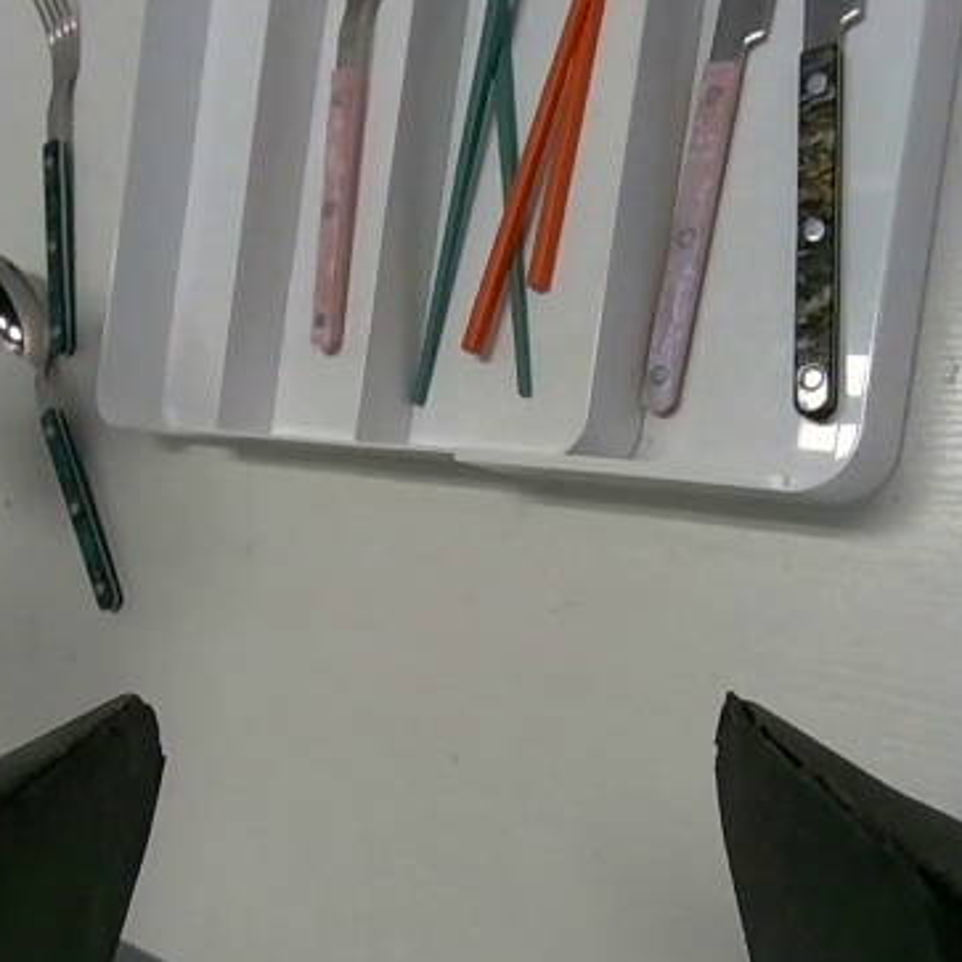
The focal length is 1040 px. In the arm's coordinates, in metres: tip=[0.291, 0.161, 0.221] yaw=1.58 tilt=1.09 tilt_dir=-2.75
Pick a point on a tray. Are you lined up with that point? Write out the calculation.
Tray: at (210, 356)
Spot straight below the gripper: (850, 704)
Gap right in the picture: about -0.286 m
Gap up in the picture: about 0.158 m
Picture right, in the arm's axes = (cos(yaw), sin(yaw)) = (cos(1.58), sin(1.58)) = (-0.009, 1.000)
Picture up, in the arm's axes = (-sin(yaw), cos(yaw)) = (-1.000, -0.009)
Move = gap right * picture right + gap up * picture up = -0.286 * (-0.009, 1.000) + 0.158 * (-1.000, -0.009) = (-0.155, -0.287) m
New position = tip + move = (0.291, 0.161) + (-0.155, -0.287) = (0.136, -0.126) m
Length of the move = sqrt((-0.155)^2 + (-0.287)^2) = 0.326 m
Lined up (within 0.02 m)? 0.326 >= 0.02, so no
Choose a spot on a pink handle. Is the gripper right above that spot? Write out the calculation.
Pink handle: at (719, 104)
Spot straight below the gripper: (850, 704)
Gap right in the picture: about -0.033 m
Gap up in the picture: about 0.196 m
Picture right, in the arm's axes = (cos(yaw), sin(yaw)) = (cos(1.58), sin(1.58)) = (-0.009, 1.000)
Picture up, in the arm's axes = (-sin(yaw), cos(yaw)) = (-1.000, -0.009)
Move = gap right * picture right + gap up * picture up = -0.033 * (-0.009, 1.000) + 0.196 * (-1.000, -0.009) = (-0.196, -0.035) m
New position = tip + move = (0.291, 0.161) + (-0.196, -0.035) = (0.095, 0.126) m
Length of the move = sqrt((-0.196)^2 + (-0.035)^2) = 0.199 m
Lined up (within 0.02 m)? 0.199 >= 0.02, so no
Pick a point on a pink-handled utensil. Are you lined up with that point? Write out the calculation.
Pink-handled utensil: at (348, 117)
Spot straight below the gripper: (850, 704)
Gap right in the picture: about -0.194 m
Gap up in the picture: about 0.242 m
Picture right, in the arm's axes = (cos(yaw), sin(yaw)) = (cos(1.58), sin(1.58)) = (-0.009, 1.000)
Picture up, in the arm's axes = (-sin(yaw), cos(yaw)) = (-1.000, -0.009)
Move = gap right * picture right + gap up * picture up = -0.194 * (-0.009, 1.000) + 0.242 * (-1.000, -0.009) = (-0.240, -0.196) m
New position = tip + move = (0.291, 0.161) + (-0.240, -0.196) = (0.051, -0.035) m
Length of the move = sqrt((-0.240)^2 + (-0.196)^2) = 0.310 m
Lined up (within 0.02 m)? 0.310 >= 0.02, so no
